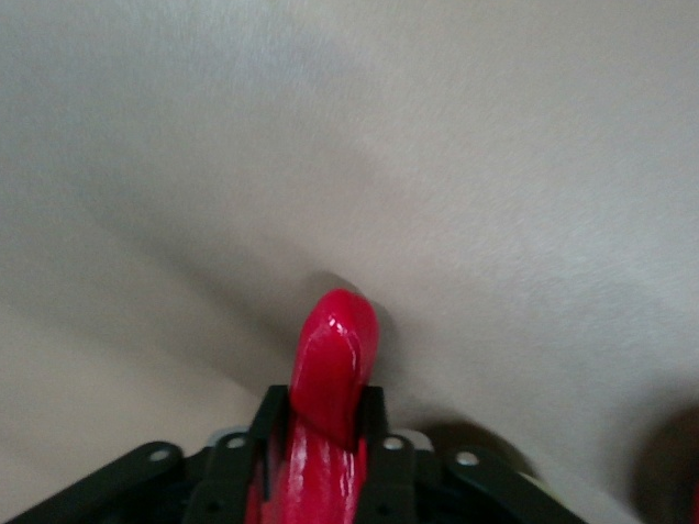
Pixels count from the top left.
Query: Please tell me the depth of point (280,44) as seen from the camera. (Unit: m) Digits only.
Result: 0.144
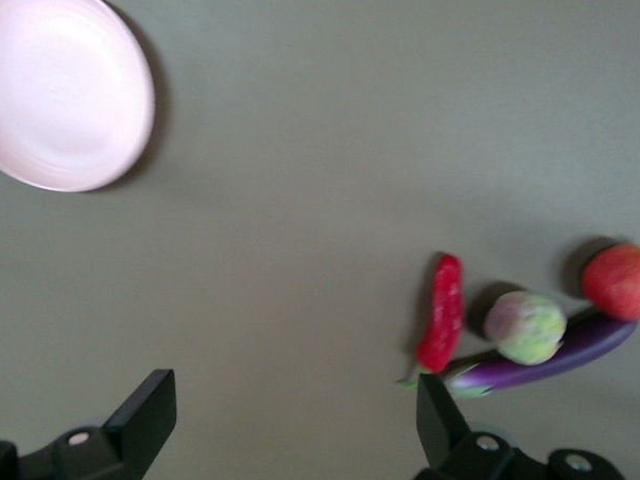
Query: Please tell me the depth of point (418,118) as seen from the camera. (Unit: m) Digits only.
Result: 0.418
